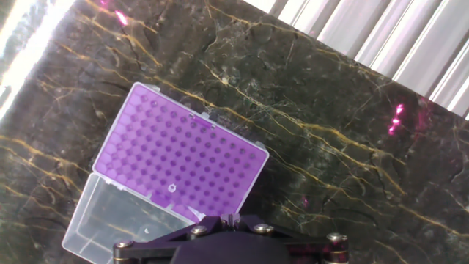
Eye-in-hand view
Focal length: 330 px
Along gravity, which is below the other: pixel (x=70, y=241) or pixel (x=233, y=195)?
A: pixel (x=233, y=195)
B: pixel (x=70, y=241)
B

